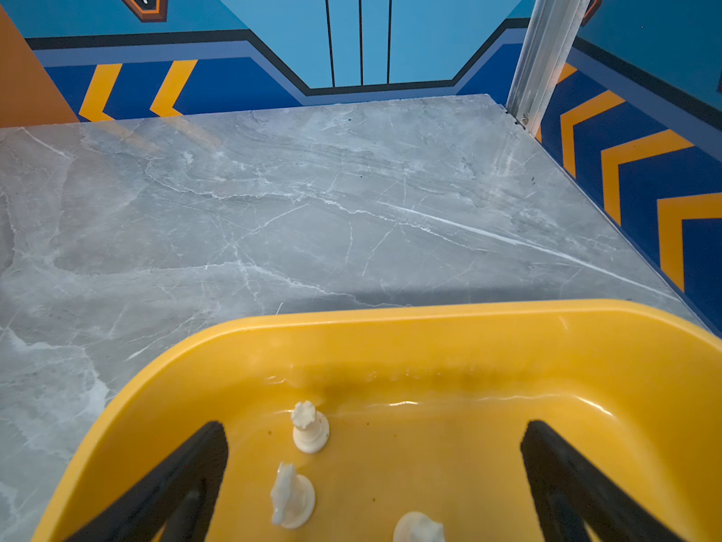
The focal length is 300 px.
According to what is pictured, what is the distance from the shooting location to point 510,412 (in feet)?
0.529

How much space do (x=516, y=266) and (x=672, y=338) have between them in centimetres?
11.0

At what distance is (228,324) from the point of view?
0.126 meters

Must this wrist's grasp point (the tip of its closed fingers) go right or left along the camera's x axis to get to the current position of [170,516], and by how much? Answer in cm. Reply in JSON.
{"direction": "left", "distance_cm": 4.8}

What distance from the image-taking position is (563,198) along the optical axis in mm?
274

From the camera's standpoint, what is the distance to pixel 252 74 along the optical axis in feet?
1.242

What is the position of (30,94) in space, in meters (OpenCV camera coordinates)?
(-0.387, -0.194, 0.369)

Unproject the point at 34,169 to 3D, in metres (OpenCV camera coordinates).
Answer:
(-0.331, -0.097, 0.321)

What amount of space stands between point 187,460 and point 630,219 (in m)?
0.403

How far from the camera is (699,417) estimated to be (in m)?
0.124

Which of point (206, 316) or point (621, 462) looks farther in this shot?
point (206, 316)

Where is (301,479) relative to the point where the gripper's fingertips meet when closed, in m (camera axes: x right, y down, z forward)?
(-0.030, 0.042, 0.048)

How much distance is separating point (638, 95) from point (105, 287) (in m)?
0.485

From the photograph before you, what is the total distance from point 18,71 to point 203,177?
26.3 centimetres

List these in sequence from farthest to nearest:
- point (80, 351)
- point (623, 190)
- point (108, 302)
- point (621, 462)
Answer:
1. point (623, 190)
2. point (108, 302)
3. point (80, 351)
4. point (621, 462)

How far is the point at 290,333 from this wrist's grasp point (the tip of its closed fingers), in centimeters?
5.2

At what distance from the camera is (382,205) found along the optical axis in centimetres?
27.3

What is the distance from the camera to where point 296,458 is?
0.502 ft

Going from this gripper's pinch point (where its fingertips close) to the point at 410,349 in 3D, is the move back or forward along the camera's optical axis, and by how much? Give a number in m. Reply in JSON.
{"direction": "forward", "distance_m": 0.044}

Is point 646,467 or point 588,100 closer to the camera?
point 646,467

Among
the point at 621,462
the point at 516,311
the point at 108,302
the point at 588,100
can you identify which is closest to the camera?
the point at 516,311

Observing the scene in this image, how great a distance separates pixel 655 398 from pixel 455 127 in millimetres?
310

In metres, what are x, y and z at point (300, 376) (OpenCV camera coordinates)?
(-0.029, 0.048, 0.150)

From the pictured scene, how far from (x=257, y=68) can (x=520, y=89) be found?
1.155 ft

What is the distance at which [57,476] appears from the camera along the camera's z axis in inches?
6.18

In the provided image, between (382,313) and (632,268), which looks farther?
(632,268)

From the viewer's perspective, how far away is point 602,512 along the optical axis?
62mm
